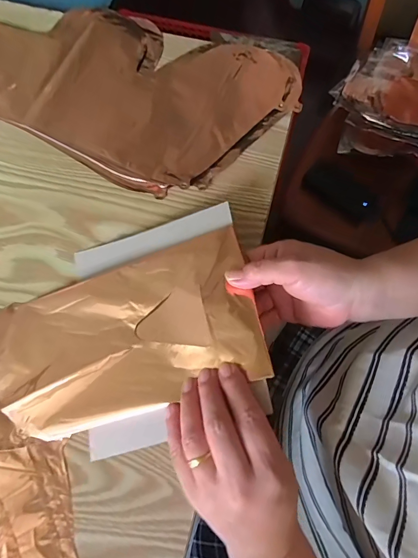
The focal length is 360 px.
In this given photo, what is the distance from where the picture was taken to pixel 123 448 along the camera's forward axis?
29.4 cm

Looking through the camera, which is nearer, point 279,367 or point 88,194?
point 88,194

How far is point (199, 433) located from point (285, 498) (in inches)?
2.76

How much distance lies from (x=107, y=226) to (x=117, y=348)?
0.441 feet

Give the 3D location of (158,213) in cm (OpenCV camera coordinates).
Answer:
(-4.8, -6.9, 38.5)

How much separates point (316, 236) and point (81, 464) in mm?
574

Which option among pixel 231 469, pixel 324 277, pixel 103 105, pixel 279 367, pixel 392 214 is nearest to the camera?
pixel 231 469

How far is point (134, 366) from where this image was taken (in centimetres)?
31.1

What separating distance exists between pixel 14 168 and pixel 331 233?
0.551m

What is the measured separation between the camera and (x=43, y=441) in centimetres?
32.3

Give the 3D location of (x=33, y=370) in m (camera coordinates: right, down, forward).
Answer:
(-0.152, 0.082, 0.341)

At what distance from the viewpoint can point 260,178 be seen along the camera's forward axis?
0.388m

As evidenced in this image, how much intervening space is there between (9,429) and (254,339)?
227 mm

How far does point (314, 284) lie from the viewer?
273 millimetres

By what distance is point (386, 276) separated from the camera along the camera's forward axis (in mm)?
277

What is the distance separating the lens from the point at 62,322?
0.348 meters

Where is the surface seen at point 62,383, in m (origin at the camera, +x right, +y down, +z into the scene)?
(-0.122, 0.090, 0.328)

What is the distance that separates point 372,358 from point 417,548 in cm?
16.5

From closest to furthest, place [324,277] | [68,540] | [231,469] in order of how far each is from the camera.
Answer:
1. [231,469]
2. [324,277]
3. [68,540]

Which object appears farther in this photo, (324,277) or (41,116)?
(41,116)

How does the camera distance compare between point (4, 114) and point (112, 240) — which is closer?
point (112, 240)

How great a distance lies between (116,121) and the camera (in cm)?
41.6

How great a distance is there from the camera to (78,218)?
15.57 inches
